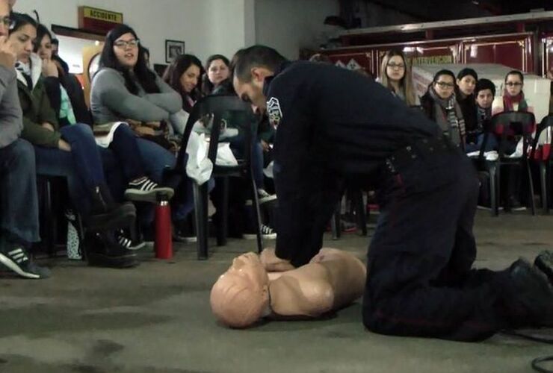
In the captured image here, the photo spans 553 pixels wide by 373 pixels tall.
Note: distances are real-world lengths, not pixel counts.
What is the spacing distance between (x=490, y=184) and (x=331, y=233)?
1.89m

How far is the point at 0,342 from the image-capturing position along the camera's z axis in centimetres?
192

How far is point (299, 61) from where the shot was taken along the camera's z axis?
82.0 inches

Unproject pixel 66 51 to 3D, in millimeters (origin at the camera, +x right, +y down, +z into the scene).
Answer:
(-2055, -1330, 7699)

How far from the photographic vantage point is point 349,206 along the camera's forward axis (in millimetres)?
4918

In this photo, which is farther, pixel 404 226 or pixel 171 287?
pixel 171 287

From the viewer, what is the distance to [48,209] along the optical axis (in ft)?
11.7

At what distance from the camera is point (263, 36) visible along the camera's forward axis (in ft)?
34.1

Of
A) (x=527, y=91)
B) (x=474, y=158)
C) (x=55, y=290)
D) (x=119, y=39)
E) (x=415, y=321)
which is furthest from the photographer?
(x=527, y=91)

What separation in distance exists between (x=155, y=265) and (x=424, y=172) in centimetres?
166

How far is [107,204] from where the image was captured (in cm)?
317

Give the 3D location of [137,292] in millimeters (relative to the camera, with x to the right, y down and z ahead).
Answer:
(-466, 354, 2629)

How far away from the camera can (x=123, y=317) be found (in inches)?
87.0

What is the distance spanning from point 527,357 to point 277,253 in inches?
28.6

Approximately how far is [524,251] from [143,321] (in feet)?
6.66

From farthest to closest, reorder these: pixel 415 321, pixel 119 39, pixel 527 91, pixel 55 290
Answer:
pixel 527 91 > pixel 119 39 > pixel 55 290 > pixel 415 321

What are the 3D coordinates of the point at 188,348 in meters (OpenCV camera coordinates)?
(-0.21, 0.38, 1.84)

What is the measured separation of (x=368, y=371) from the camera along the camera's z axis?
63.3 inches

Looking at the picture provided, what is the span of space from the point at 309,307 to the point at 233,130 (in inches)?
74.8

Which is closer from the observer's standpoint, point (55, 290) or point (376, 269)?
point (376, 269)

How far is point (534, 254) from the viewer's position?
345cm

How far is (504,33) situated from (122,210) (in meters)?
7.99
